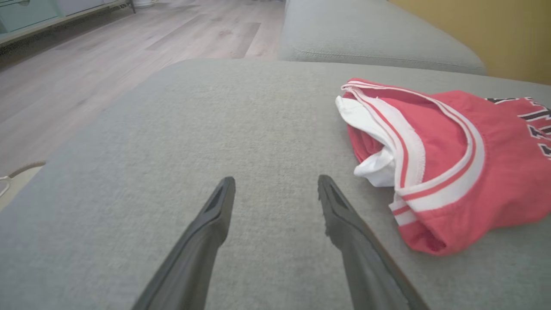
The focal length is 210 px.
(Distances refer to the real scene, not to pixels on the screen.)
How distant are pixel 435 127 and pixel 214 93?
24.4 centimetres

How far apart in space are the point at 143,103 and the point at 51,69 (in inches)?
63.40

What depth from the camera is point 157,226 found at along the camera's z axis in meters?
0.149

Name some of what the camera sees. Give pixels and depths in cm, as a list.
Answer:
- yellow wall (494, 30): 54.6 cm

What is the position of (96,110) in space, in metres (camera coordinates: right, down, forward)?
(-0.796, -0.245, 0.912)

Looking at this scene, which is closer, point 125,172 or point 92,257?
point 92,257

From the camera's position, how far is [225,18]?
2.127m

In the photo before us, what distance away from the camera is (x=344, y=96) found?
21.8 cm

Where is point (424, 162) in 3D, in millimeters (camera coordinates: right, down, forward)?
(104, -1, 145)

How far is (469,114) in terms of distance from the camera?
0.174 meters

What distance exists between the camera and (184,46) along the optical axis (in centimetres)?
149.5

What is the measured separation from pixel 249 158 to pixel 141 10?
3213 mm

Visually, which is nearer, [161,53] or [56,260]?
[56,260]

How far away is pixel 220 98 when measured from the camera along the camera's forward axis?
0.263 meters

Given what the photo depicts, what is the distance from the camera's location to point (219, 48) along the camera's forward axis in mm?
1496

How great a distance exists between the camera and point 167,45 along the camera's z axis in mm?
1509

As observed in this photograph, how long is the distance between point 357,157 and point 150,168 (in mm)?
183

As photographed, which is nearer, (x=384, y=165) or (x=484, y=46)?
(x=384, y=165)
